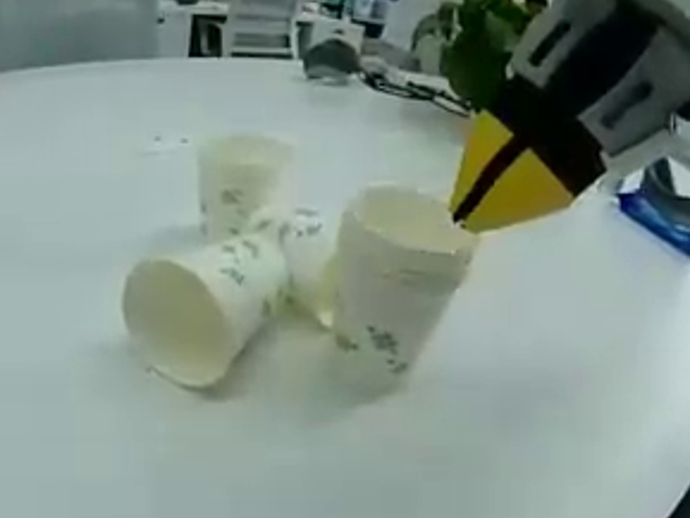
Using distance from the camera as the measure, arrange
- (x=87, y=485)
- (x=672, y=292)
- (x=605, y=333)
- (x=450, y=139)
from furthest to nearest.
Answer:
(x=450, y=139)
(x=672, y=292)
(x=605, y=333)
(x=87, y=485)

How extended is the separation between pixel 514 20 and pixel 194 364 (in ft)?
2.449

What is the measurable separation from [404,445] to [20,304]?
0.265 metres

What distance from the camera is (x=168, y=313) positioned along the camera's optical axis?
256 millimetres

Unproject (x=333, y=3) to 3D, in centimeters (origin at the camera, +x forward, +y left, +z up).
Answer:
(354.0, 6.9, 198.1)

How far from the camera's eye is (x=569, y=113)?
0.605ft

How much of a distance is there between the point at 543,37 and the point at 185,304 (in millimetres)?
215

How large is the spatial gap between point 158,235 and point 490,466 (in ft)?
0.993

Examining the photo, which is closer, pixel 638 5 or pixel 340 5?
pixel 638 5

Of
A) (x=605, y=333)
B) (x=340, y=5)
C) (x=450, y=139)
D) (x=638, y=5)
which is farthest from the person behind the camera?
(x=340, y=5)

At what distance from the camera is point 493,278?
17.44 inches

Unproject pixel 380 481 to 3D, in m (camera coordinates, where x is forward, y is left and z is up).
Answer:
(0.238, -0.019, -0.112)

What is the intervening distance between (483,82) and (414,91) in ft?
1.039

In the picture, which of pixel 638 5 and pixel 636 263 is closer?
pixel 638 5

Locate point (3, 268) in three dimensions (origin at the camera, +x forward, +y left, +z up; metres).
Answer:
(0.316, 0.255, 0.001)

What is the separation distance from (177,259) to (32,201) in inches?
10.38

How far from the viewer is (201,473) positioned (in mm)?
220

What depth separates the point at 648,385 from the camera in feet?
1.170

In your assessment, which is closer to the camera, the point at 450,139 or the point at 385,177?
the point at 385,177

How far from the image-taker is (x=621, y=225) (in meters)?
0.677

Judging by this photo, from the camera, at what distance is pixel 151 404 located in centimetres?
24.9

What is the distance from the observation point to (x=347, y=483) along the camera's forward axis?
0.233m

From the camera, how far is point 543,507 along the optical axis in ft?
0.784
